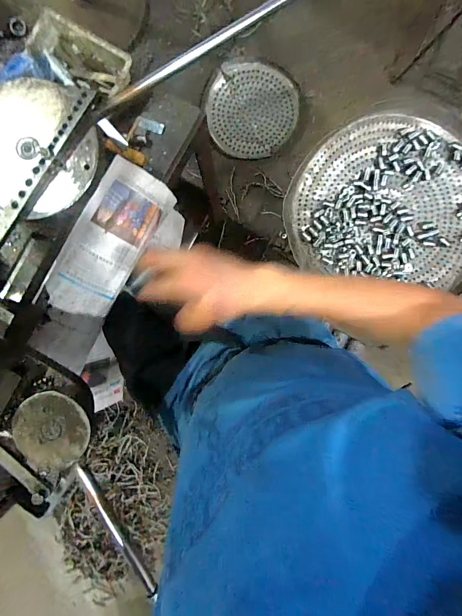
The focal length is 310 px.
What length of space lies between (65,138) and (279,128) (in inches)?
42.00

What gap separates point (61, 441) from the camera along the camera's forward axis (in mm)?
401

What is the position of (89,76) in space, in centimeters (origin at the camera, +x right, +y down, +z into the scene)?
(-24.6, -40.5, 51.6)

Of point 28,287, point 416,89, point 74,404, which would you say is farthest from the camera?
point 416,89

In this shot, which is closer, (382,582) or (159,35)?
(382,582)

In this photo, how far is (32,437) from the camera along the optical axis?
39.7 cm

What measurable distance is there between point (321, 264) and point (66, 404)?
0.49 m

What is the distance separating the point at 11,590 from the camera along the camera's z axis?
1.45m

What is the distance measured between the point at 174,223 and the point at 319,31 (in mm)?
1067

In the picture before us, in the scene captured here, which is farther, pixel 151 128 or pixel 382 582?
pixel 151 128

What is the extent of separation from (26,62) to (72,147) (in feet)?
0.74

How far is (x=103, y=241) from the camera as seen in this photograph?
51.9 centimetres

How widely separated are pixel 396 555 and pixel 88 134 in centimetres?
51.6

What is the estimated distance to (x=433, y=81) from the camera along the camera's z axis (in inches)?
50.13

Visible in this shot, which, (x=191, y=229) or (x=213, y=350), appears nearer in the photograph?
(x=213, y=350)

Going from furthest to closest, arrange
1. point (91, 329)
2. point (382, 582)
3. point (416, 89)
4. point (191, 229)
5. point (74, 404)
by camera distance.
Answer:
point (416, 89)
point (191, 229)
point (91, 329)
point (74, 404)
point (382, 582)

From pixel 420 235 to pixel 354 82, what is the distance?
108.4cm

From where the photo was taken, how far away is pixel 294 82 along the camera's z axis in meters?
1.21

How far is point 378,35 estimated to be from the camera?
1.21m

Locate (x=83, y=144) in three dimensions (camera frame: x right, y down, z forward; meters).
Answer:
(-0.201, -0.223, 0.406)

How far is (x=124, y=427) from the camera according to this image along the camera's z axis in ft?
4.18

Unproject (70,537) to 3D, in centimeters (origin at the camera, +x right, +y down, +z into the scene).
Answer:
(-61.6, 87.8, 119.3)

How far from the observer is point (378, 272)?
1.956ft
